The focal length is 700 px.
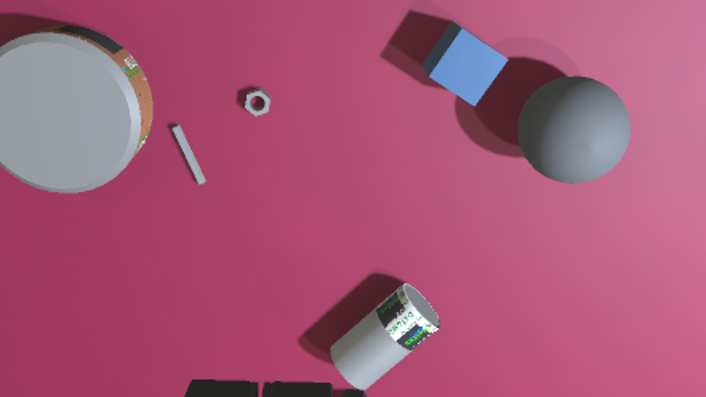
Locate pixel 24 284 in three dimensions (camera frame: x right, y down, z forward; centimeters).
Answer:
(-19.9, 5.2, 42.5)

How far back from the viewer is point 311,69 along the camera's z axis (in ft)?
1.255

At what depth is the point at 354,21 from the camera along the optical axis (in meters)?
0.374

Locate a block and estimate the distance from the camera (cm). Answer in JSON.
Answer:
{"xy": [463, 63], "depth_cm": 35.5}

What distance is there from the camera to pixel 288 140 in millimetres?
397

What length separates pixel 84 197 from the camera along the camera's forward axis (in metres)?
0.406

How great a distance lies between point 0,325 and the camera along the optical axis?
0.435m

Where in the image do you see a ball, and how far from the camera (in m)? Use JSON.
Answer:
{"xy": [573, 130], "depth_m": 0.344}

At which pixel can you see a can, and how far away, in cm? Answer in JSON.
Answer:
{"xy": [63, 108], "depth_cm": 35.0}

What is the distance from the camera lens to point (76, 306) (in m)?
0.432

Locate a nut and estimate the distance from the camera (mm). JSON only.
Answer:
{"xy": [258, 109], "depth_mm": 386}

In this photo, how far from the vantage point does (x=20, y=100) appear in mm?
348

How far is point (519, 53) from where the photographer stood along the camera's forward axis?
15.10 inches

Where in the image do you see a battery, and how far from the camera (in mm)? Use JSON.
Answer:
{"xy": [385, 336], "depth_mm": 411}

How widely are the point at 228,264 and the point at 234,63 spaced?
4.85 inches

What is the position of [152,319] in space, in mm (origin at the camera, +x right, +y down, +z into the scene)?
(-124, 75, 437)
